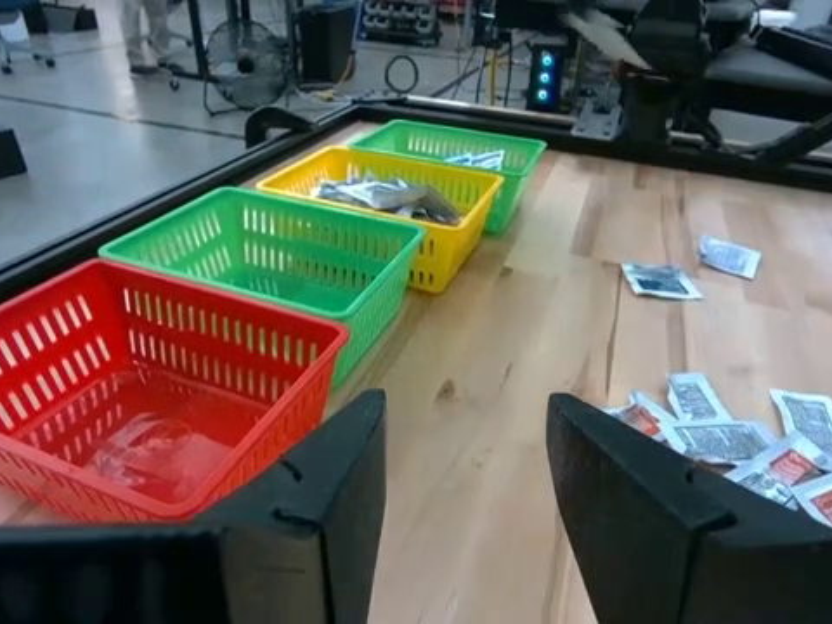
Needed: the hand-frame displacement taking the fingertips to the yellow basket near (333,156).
Left by 0.091 m, up by 0.020 m, forward by 0.433 m.

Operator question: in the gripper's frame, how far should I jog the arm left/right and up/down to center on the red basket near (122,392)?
Left by 0.175 m, down by 0.087 m.

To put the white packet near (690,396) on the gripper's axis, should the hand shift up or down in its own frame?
Down.

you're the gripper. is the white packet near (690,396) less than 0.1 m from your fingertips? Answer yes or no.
No.

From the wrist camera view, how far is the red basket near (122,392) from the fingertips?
0.263 m.

